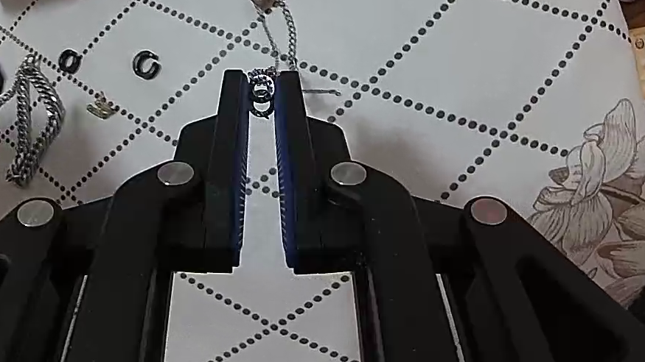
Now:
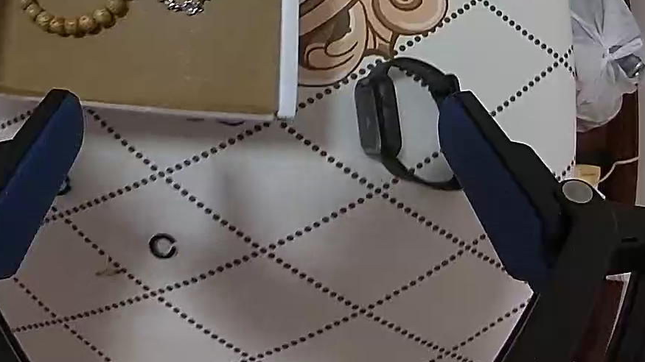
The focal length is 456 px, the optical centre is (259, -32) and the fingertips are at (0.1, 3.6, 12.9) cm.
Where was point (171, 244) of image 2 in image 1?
[154, 60]
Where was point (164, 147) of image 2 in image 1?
out of view
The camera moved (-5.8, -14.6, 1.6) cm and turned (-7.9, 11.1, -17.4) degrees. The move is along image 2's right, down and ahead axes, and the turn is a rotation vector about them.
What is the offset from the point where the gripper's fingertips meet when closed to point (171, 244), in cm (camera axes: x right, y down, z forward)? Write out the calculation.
In image 1: (154, 60)
Lens distortion: too large to triangulate
Estimated depth: about 19.5 cm
Right of the camera: about -4.4 cm
Down from the camera: about 13.8 cm
From the fingertips = (right, down, depth) - fingertips = (-4.4, 13.8, 19.5) - (0.1, 3.6, 12.9) = (-4.5, 10.2, 6.6) cm
Would the fingertips close on that exact spot? no
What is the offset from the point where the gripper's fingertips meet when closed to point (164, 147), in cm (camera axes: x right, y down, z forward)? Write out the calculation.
In image 1: out of view, so can't triangulate
Estimated depth: about 21.2 cm
Right of the camera: about -4.7 cm
Down from the camera: about 9.0 cm
From the fingertips = (right, down, depth) - fingertips = (-4.7, 9.0, 21.2) - (0.1, 3.6, 12.9) = (-4.8, 5.4, 8.3) cm
Would the fingertips close on that exact spot? no
